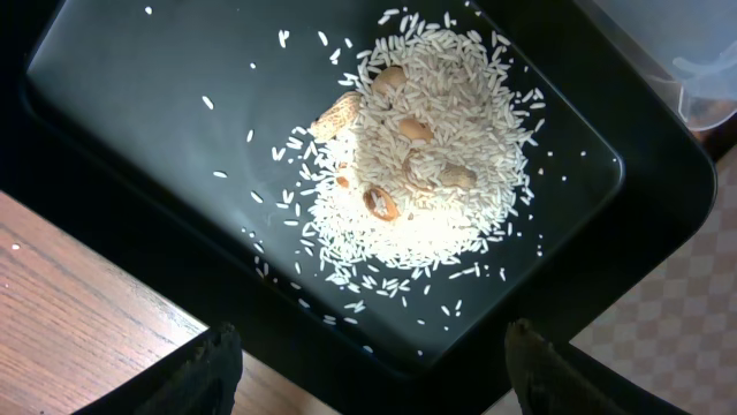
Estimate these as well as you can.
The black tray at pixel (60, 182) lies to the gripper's left.
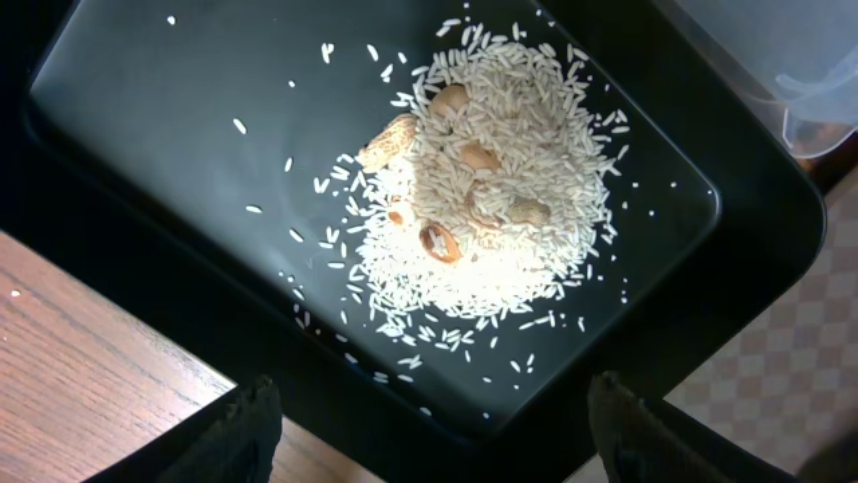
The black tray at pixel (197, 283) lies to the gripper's left.
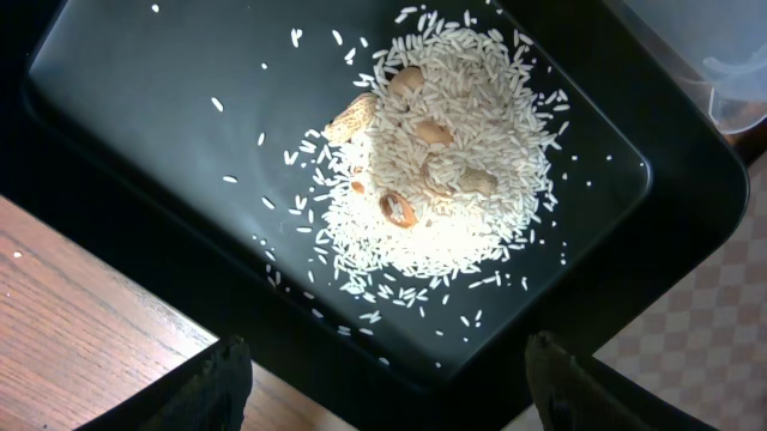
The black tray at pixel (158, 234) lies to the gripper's left.
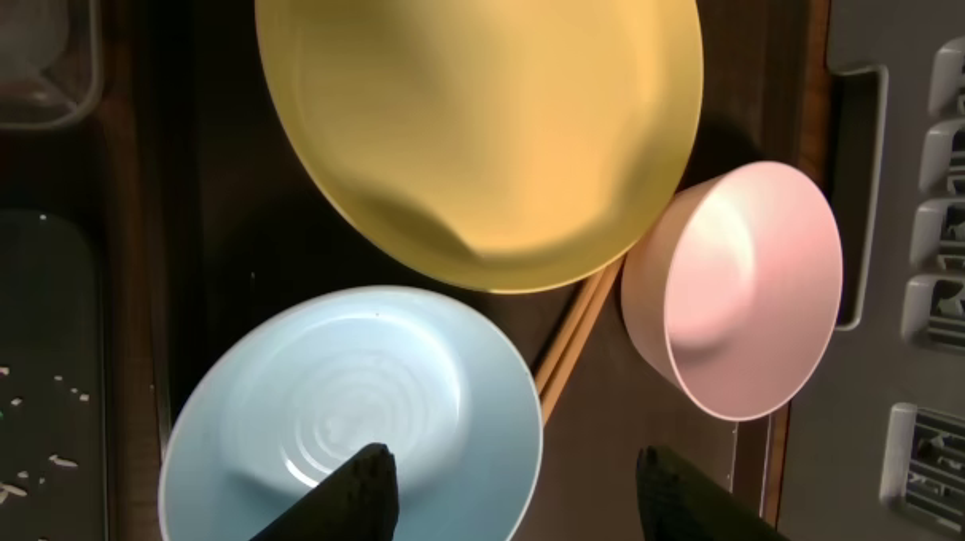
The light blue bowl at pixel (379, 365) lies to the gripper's left.
